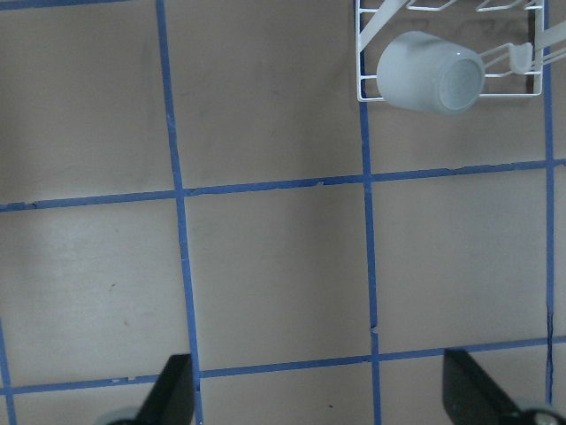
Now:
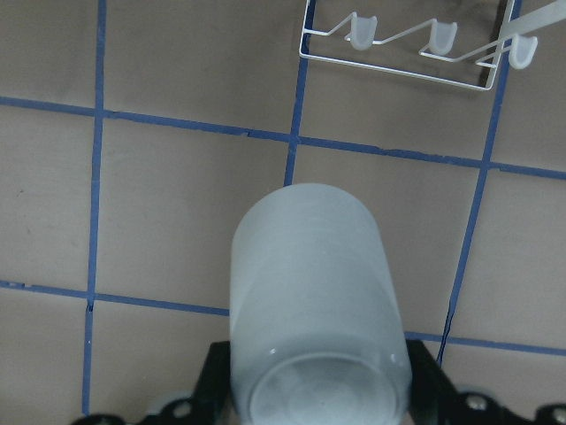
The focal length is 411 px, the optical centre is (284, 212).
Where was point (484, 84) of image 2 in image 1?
[532, 90]
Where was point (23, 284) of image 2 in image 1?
[126, 378]
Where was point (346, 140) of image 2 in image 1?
[416, 168]
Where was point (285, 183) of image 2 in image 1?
[367, 222]
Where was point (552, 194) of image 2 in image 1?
out of view
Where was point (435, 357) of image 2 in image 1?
[546, 359]
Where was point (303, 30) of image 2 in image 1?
[360, 77]
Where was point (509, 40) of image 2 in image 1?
[547, 47]
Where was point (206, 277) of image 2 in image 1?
[308, 330]
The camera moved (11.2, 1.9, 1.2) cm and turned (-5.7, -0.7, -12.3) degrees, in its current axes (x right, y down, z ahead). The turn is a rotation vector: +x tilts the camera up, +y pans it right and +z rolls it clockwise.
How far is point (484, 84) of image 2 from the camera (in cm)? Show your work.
In image 1: (532, 90)
Lens distortion: small
Corrected for the turn = (532, 90) rotated by (5.7, 0.7, 12.3) degrees = (572, 102)
Disparity in x = 572 - 484 = 88 px
Pixels from centre = 572 - 284 = 288 px
Depth = (focal length * move right - pixels from centre * move ahead) / disparity = (411 * 11.2 - 288 * 1.2) / 88 = (4603.2 - 345.6) / 88 = 4257.6 / 88 = 48.4 cm
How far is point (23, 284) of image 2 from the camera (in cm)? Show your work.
In image 1: (126, 378)
Lens distortion: small
Corrected for the turn = (126, 378) rotated by (5.7, 0.7, 12.3) degrees = (110, 297)
Disparity in x = 110 - 23 = 87 px
Pixels from centre = 110 - 284 = -174 px
Depth = (focal length * move right - pixels from centre * move ahead) / disparity = (411 * 11.2 - (-174) * 1.2) / 87 = (4603.2 - (-208.8)) / 87 = 4812 / 87 = 55.3 cm
